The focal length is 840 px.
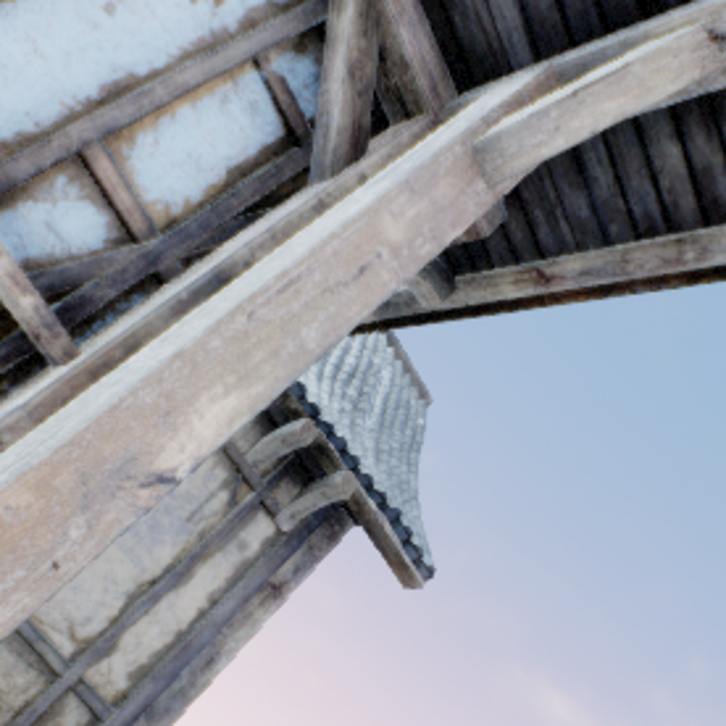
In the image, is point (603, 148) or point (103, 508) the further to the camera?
point (603, 148)

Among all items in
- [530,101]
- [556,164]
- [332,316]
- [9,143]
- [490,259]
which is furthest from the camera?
[490,259]

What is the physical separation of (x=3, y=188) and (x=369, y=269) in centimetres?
121

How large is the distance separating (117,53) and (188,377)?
159 centimetres

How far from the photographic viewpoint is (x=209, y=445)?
2117mm

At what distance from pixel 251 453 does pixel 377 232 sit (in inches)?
149

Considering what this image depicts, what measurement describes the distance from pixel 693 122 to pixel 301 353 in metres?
1.89

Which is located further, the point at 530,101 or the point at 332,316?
the point at 530,101

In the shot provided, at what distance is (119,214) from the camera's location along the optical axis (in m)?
3.08

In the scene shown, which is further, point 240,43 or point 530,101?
point 240,43

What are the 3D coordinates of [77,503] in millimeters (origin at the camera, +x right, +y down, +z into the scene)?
(-634, 327, 1880)

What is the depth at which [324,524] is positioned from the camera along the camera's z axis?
6510 millimetres

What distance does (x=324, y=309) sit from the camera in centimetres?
241

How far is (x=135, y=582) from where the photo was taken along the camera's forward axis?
214 inches

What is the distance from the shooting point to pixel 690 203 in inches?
135

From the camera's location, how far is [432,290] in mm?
4297

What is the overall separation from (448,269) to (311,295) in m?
2.15

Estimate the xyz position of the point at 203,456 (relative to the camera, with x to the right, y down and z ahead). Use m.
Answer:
(-0.39, 0.25, 2.10)

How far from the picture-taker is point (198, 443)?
6.89 feet

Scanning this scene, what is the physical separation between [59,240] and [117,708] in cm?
350

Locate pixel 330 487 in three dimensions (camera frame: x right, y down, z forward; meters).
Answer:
(-0.23, 0.96, 6.15)

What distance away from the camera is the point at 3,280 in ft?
8.30

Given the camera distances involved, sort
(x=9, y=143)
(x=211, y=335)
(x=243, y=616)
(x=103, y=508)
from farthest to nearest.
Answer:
(x=243, y=616) → (x=9, y=143) → (x=211, y=335) → (x=103, y=508)
